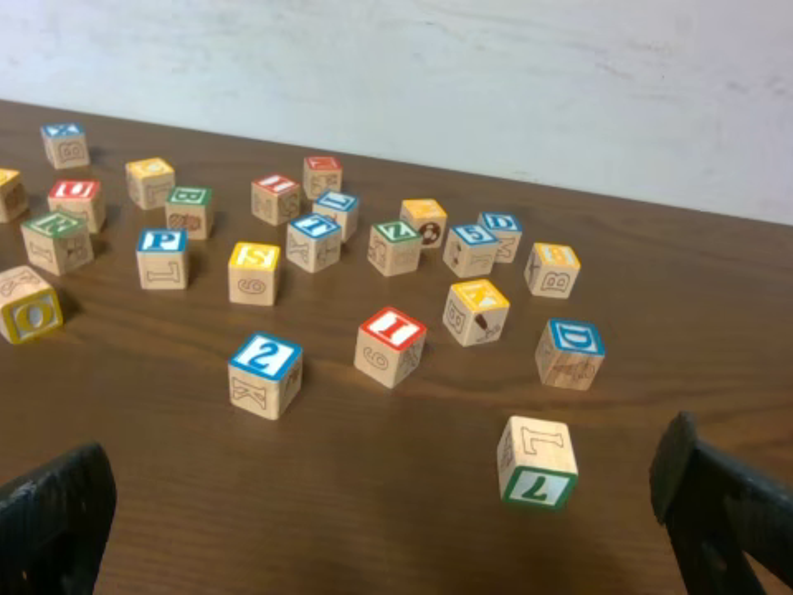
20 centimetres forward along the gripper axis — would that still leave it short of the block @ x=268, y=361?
No
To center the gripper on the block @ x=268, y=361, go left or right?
Left, judging by the image.
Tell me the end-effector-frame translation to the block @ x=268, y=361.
In the tool frame, the offset from the fingertips to the block @ x=268, y=361 is 5.8 centimetres to the left, 7.6 centimetres down and 16.7 centimetres forward.
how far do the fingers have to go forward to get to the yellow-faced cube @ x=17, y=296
I'd say 19.4 centimetres.
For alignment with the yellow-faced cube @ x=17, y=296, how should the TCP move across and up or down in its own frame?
Move the gripper 20.1 centimetres to the left and 5.2 centimetres down.
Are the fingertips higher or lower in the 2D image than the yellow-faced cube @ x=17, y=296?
The fingertips are lower in the 2D image.
